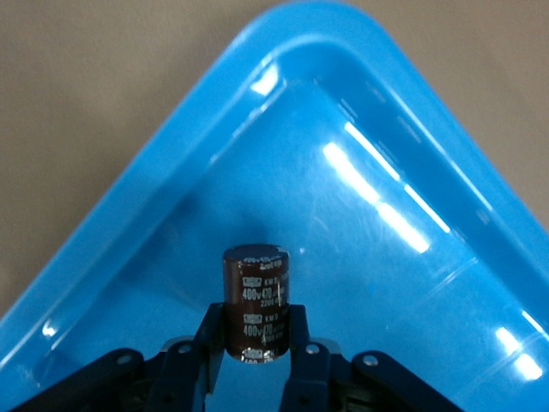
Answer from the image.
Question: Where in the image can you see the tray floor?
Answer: (377, 249)

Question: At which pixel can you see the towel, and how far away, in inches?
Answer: Not in frame

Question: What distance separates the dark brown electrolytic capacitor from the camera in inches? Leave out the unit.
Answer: 5.2

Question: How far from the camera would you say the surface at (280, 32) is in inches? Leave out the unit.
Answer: 4.4

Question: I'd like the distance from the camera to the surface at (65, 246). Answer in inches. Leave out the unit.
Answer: 5.0

